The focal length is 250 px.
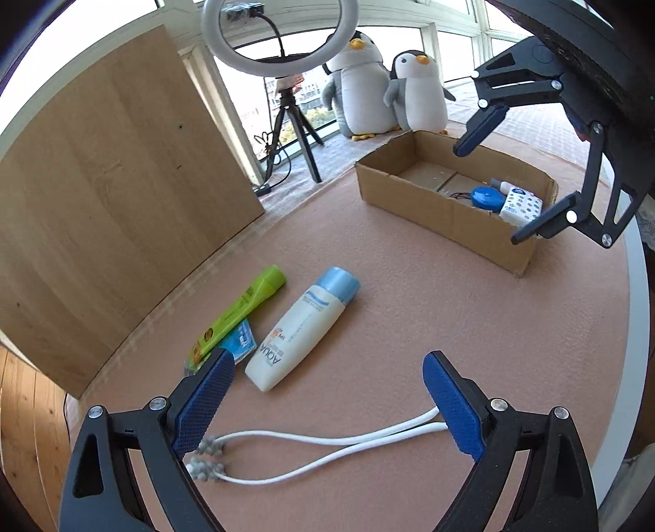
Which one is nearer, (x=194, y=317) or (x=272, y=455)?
(x=272, y=455)

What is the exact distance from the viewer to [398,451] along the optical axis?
0.543ft

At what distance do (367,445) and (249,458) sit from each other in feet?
0.37

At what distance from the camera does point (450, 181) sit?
0.35 meters

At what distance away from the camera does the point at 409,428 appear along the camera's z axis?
0.17 metres

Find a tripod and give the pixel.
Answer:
[288,100]

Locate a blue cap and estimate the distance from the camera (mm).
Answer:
(339, 284), 251 mm

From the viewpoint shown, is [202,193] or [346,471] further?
[202,193]

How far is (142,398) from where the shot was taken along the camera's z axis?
25.0cm

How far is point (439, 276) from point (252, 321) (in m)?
0.22

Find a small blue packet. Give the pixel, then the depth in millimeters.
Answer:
[242, 345], 246 millimeters

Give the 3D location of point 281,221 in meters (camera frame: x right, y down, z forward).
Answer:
(-0.073, -0.090, 0.389)

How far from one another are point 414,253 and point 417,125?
15.36 inches

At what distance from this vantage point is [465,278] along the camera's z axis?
246 millimetres

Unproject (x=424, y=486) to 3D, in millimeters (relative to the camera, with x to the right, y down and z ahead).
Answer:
(77, 166, 140)

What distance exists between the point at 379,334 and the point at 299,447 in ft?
0.43

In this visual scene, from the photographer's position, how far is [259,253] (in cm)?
35.5

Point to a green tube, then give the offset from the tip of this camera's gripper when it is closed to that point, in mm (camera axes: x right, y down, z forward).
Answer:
[242,310], offset (-95, 1, 138)

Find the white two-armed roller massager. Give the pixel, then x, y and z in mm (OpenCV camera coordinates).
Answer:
[327, 441], at (0, 136, 180)

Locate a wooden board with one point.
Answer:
(102,184)

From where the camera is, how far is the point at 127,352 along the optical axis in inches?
12.10

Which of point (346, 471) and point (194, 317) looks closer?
point (346, 471)

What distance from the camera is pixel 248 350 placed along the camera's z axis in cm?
24.1
